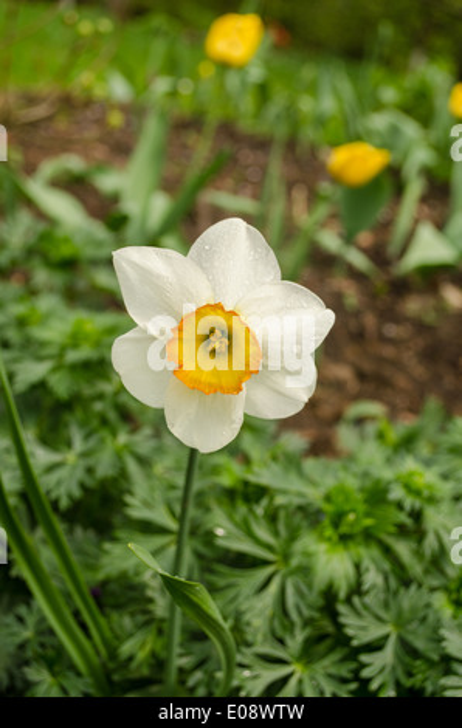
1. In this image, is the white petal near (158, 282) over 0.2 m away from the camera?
Yep.
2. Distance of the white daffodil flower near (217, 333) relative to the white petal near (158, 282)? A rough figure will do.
~0.03 m.
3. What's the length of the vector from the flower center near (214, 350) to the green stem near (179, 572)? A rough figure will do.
~0.11 m.
